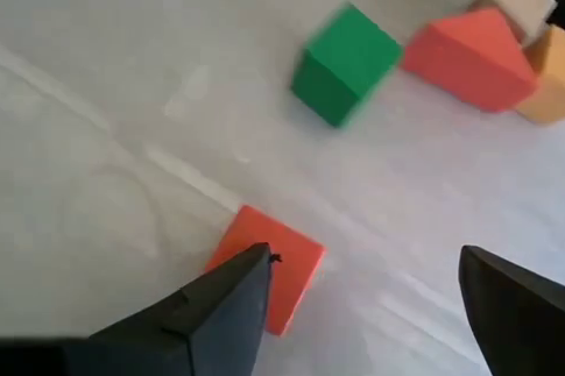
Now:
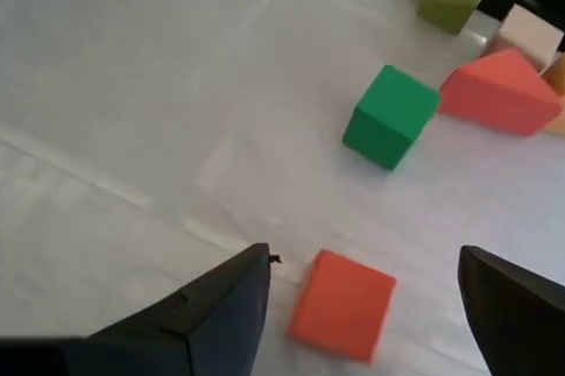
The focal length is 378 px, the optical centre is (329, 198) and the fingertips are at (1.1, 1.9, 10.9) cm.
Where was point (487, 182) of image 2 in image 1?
[440, 155]
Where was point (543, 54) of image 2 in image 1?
[528, 22]
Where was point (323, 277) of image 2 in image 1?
[241, 233]
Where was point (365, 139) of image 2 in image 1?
[314, 88]
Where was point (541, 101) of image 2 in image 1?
[515, 77]
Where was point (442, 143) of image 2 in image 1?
[399, 105]
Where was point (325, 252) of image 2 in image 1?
[247, 207]
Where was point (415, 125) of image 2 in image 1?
[367, 79]
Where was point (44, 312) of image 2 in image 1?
out of view
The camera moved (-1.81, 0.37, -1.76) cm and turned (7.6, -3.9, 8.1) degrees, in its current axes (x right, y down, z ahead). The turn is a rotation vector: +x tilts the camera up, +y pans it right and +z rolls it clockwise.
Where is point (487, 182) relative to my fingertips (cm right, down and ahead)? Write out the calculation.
Match in image 1: (440, 155)
Lens distortion: small
With the camera's turn undone = (440, 155) rotated by (-7.6, 3.9, -8.1) degrees = (464, 188)
Disparity in x = 464 − 487 = -23 px
Pixels from centre = 464 − 329 = 135 px
Depth = (focal length × move right − pixels from centre × move ahead) / disparity = (378 × (-1.81) − 135 × (-1.76)) / (-23) = (-684.18 − (-237.6)) / (-23) = -446.58 / (-23) = 19.4 cm
Right of the camera = (x − centre x) × depth / focal length = (487 − 329) × 19.4 / 378 = 8.1 cm
Down from the camera = (y − centre y) × depth / focal length = (182 − 198) × 19.4 / 378 = -0.8 cm
From the fingertips = (right, down, depth) − fingertips = (8.1, -0.8, 19.4) − (1.1, 1.9, 10.9) = (7.0, -2.7, 8.5) cm
If I closed now, would that point be between the fingertips? no
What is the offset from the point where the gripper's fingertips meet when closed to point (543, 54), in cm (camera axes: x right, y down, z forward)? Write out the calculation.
Match in image 1: (528, 22)
Lens distortion: small
With the camera's turn undone = (528, 22) rotated by (-7.6, 3.9, -8.1) degrees = (526, 48)
Disparity in x = 526 − 543 = -17 px
Pixels from centre = 526 − 329 = 197 px
Depth = (focal length × move right − pixels from centre × move ahead) / disparity = (378 × (-1.81) − 197 × (-1.76)) / (-17) = (-684.18 − (-346.72)) / (-17) = -337.46 / (-17) = 19.9 cm
Right of the camera = (x − centre x) × depth / focal length = (543 − 329) × 19.9 / 378 = 11.3 cm
Down from the camera = (y − centre y) × depth / focal length = (54 − 198) × 19.9 / 378 = -7.6 cm
From the fingertips = (right, down, depth) − fingertips = (11.3, -7.6, 19.9) − (1.1, 1.9, 10.9) = (10.2, -9.5, 9.0) cm
If I closed now, would that point be between the fingertips? no
